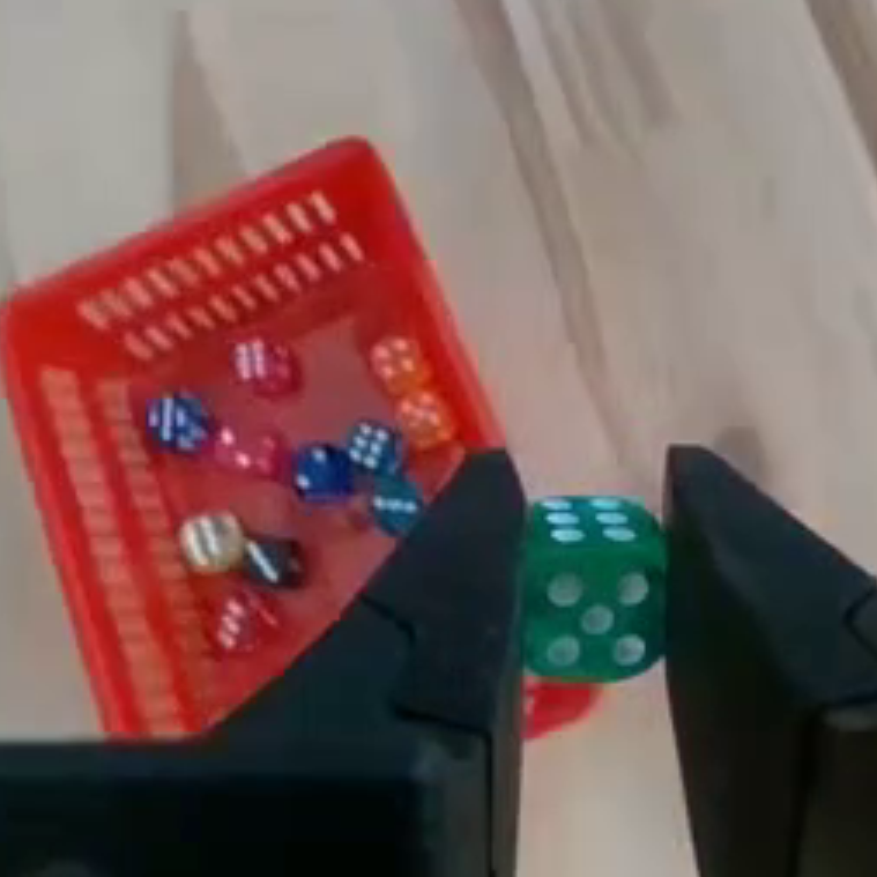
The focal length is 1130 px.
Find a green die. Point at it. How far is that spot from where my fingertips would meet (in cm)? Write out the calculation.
Where the fingertips would meet: pixel (582, 493), depth ≈ 10.9 cm
Green die: pixel (587, 587), depth ≈ 9.7 cm
Forward = object depth - fingertip depth = 9.7 - 10.9 = -1.2 cm
Right of the fingertips ≈ -0.1 cm
Down from the fingertips ≈ 0.6 cm
Straight-line distance = √(forward² + right² + down²) = √((-1.2)² + (-0.1)² + 0.6²) = 1.3 cm
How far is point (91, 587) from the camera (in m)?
0.279
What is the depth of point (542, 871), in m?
0.295
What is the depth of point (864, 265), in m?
0.322
